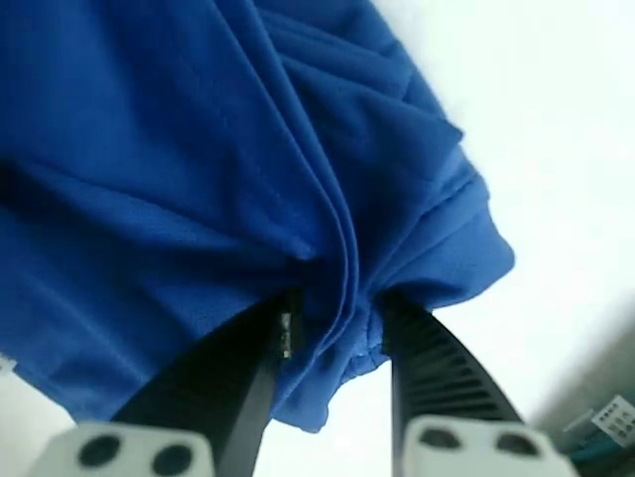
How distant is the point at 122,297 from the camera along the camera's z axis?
0.137 metres

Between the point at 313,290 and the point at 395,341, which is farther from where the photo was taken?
the point at 313,290

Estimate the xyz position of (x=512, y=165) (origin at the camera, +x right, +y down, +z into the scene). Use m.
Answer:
(0.052, -0.021, 0.126)

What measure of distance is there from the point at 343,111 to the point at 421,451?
8.1 centimetres

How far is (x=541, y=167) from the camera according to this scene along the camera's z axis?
12.6 centimetres

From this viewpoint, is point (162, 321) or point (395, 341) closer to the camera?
point (395, 341)

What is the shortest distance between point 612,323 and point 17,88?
0.187 meters

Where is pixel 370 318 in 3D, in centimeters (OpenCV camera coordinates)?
(1.3, 2.4, 13.7)

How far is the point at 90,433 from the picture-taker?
0.073m

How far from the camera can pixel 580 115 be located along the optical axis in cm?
12.0

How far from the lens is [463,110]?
0.120m

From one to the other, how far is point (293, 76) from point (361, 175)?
31 mm

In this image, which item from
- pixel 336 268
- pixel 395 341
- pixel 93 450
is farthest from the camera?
pixel 336 268

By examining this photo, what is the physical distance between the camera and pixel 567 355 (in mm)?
152

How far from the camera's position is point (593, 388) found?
0.514 feet

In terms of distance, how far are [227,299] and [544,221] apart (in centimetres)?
9.8

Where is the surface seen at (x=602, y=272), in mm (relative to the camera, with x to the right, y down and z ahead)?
(85, 10, 139)

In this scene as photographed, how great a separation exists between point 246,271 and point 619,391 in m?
0.136

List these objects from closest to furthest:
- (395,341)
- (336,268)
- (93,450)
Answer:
1. (93,450)
2. (395,341)
3. (336,268)

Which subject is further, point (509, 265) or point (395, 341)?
point (509, 265)

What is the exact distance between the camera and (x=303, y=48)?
0.365ft

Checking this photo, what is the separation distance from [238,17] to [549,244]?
10.7 cm

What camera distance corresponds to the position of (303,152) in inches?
4.70
